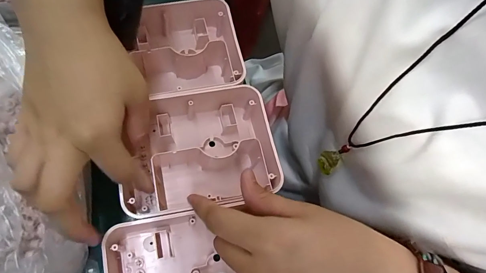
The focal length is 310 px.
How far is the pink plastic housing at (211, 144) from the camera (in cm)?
27.0
